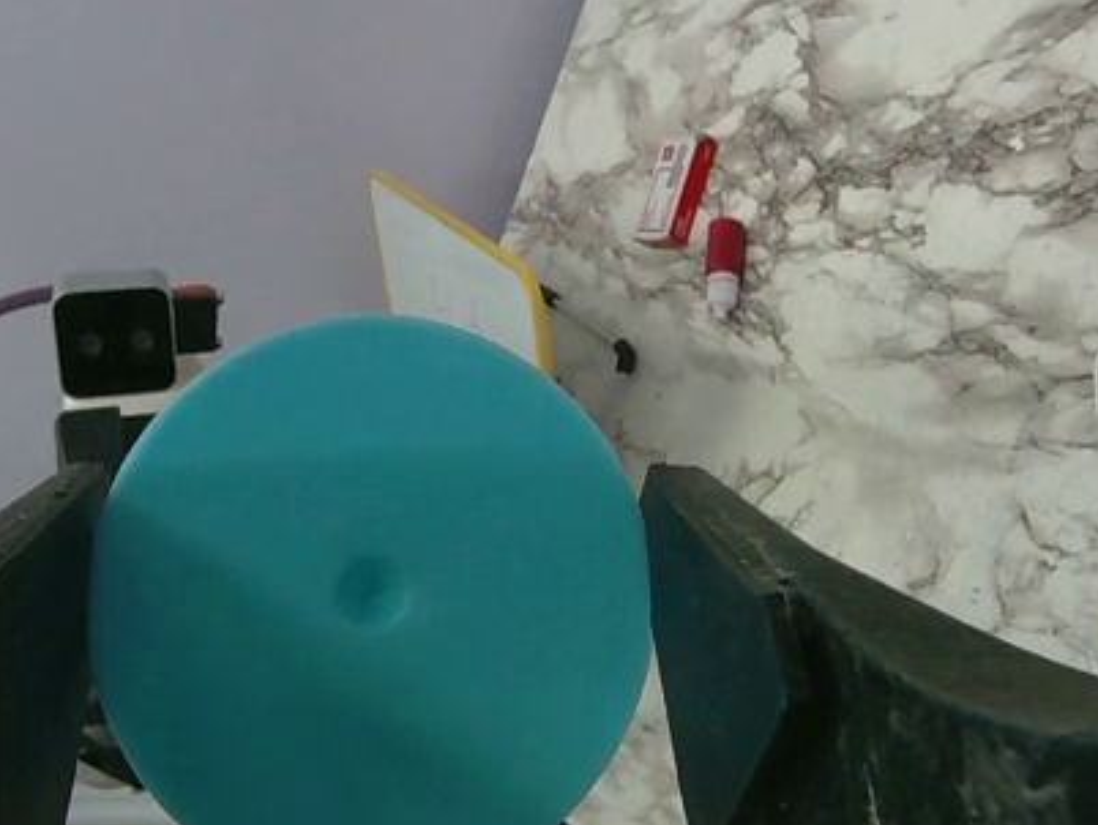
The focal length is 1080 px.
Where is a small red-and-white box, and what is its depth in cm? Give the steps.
Location: (684, 165)
Edge pixels: (658, 244), (692, 141)
Span in pixels = sqrt((692 - 658)^2 + (244 - 141)^2) = 108 px
True span: about 6.7 cm
Distance from the camera = focal length * true span / span in pixels = 1080 * 6.7 / 108 = 67.0 cm
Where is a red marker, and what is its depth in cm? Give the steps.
Location: (727, 236)
Edge pixels: (725, 217), (725, 315)
Span in pixels = 315 - 217 = 98 px
True span: about 5.6 cm
Distance from the camera = focal length * true span / span in pixels = 1080 * 5.6 / 98 = 61.7 cm
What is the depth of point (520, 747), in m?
0.132
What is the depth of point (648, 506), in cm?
14.1
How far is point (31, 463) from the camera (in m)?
0.818
